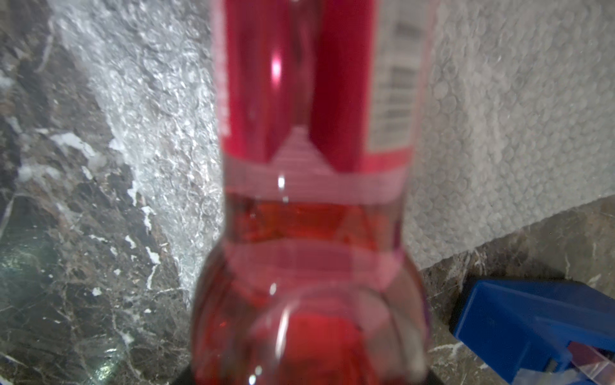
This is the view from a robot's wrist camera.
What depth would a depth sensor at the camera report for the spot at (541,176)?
7.2 in
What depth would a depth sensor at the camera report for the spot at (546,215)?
7.7 in
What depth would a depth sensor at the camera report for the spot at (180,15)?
4.3 in
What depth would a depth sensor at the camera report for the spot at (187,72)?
4.6 in
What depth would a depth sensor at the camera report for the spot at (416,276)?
7.4 in
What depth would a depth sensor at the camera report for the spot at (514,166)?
6.9 in
